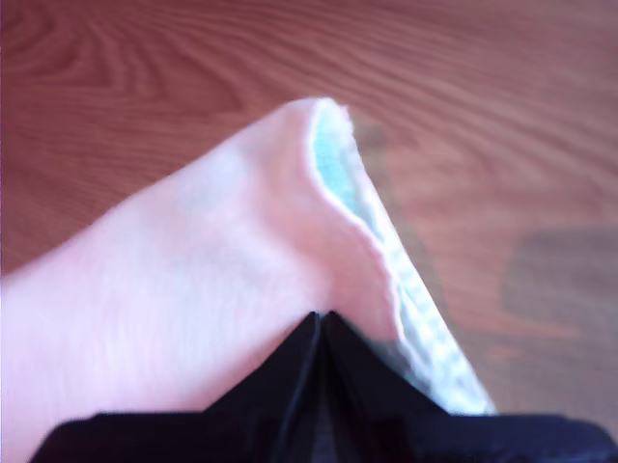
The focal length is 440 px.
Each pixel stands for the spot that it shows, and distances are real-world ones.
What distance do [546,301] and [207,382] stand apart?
0.105 metres

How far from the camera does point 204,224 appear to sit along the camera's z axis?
15.9 centimetres

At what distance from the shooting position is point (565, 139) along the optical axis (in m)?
0.131

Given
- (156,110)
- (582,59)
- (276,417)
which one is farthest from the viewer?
(156,110)

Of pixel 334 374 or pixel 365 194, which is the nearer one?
pixel 334 374

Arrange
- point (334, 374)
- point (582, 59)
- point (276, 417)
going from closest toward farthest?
point (276, 417) → point (334, 374) → point (582, 59)

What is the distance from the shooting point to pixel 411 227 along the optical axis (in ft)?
0.455

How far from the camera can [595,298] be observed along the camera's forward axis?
11.8cm

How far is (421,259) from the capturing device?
0.135m

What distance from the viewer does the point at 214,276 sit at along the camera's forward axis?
15.1 cm

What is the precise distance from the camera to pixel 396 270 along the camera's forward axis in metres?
0.131

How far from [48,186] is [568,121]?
0.671 feet

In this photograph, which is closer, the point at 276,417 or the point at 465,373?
the point at 276,417

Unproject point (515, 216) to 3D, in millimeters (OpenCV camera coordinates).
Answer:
(59, -5, 130)

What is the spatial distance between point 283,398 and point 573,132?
11.4 cm

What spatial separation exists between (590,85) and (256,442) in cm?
13.9

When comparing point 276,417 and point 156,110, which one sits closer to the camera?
point 276,417

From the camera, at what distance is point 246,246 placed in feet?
0.494

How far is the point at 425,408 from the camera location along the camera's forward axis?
0.257 feet

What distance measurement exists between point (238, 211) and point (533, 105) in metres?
0.103

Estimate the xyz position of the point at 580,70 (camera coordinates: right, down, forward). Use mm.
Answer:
(82, -50, 135)

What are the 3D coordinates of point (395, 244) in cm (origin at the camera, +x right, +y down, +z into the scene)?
(2.5, 0.3, 13.6)

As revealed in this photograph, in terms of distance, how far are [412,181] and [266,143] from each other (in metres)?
0.056
